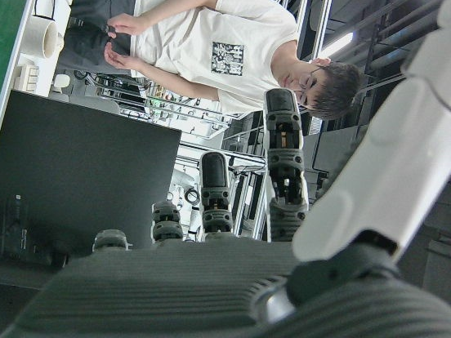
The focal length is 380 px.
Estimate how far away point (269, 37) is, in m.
1.525
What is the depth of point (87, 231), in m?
0.654
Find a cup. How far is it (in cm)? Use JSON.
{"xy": [41, 40], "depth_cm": 80.3}
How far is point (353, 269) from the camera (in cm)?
7.5
